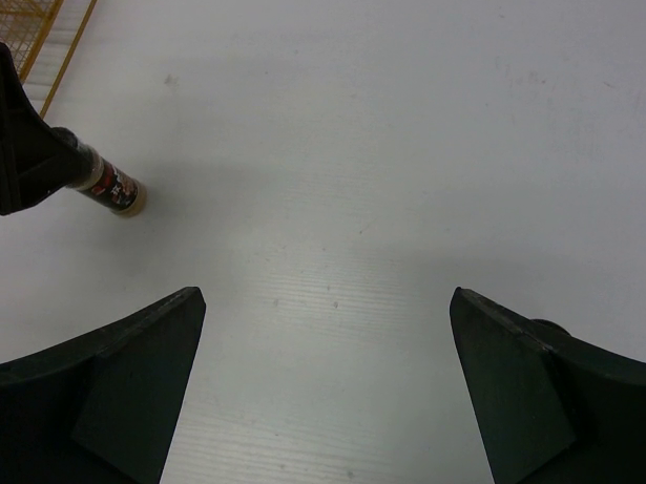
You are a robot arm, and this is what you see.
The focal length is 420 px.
measured depth of pixel x=338, y=262: 36.2 cm
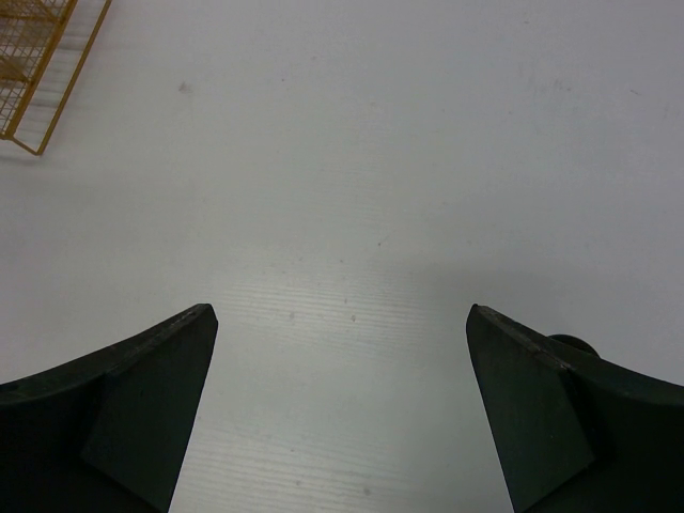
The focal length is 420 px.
measured depth of pixel x=226, y=291: 37.3 cm
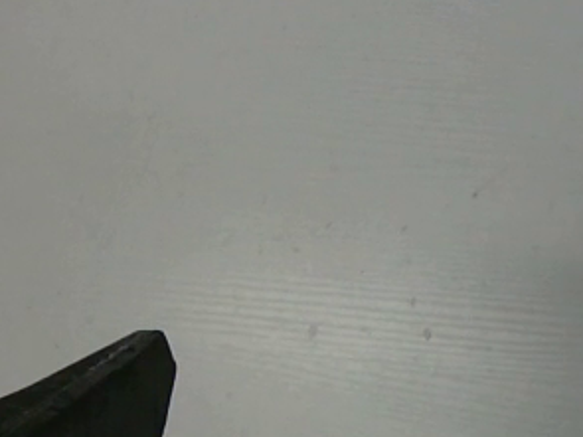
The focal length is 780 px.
measured depth of pixel x=500, y=143: 35.4 cm
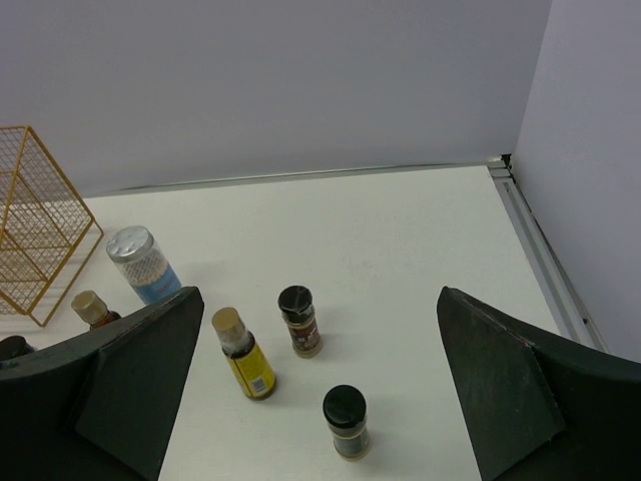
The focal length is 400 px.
measured depth of pixel x=78, y=427: 7.4 cm
